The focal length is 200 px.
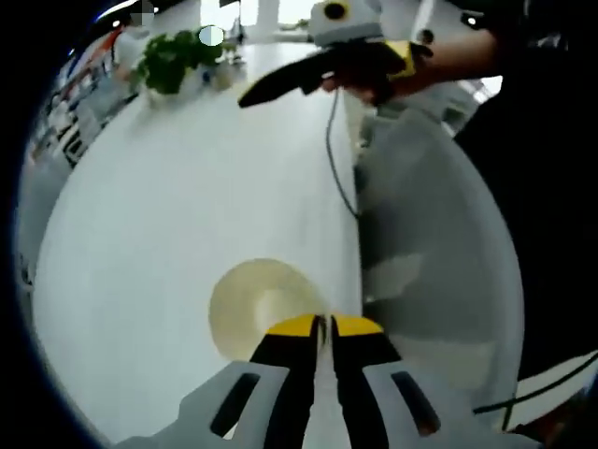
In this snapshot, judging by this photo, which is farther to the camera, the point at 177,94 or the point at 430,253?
the point at 177,94

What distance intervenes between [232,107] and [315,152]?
0.319 meters

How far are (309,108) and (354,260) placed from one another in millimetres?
422

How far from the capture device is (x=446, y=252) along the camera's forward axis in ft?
0.683

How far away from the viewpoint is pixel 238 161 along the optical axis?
337 millimetres

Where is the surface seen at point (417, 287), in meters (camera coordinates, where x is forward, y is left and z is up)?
(0.229, -0.125, -0.074)

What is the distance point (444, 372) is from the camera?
140 millimetres

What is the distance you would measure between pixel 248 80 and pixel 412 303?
833mm

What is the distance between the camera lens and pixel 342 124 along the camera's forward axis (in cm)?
43.5

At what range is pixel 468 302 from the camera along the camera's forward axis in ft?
0.528

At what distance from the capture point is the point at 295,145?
0.374m

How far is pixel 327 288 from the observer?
0.815 ft

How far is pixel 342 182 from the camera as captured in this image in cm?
33.8

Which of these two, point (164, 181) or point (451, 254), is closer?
point (451, 254)

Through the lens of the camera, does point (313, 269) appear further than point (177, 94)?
No

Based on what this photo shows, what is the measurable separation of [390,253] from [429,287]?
8.1 centimetres

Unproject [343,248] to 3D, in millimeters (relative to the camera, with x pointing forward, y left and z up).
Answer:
(278, -32, -25)
